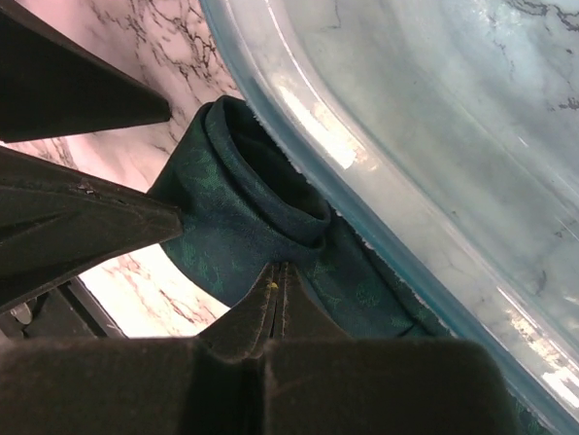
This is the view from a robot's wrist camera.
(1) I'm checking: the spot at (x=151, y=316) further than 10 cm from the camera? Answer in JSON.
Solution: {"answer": true}
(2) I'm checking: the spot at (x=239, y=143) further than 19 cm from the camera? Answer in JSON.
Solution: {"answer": false}
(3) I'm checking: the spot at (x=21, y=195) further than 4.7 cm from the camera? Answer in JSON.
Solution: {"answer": true}
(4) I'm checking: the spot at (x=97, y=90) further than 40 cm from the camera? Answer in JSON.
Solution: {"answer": false}
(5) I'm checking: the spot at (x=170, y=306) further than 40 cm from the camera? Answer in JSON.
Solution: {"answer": false}
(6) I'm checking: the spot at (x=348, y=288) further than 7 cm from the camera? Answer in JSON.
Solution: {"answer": true}
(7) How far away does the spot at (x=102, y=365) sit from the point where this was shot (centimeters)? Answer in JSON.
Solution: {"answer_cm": 3.3}
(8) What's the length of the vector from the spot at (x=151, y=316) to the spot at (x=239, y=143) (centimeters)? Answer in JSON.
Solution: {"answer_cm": 16.5}
